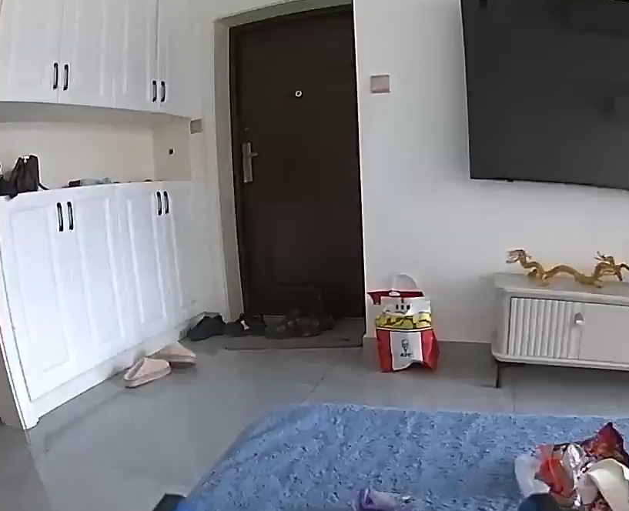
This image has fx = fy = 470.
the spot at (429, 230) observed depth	2.06 m
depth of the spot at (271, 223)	3.04 m
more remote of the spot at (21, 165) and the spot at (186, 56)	the spot at (186, 56)
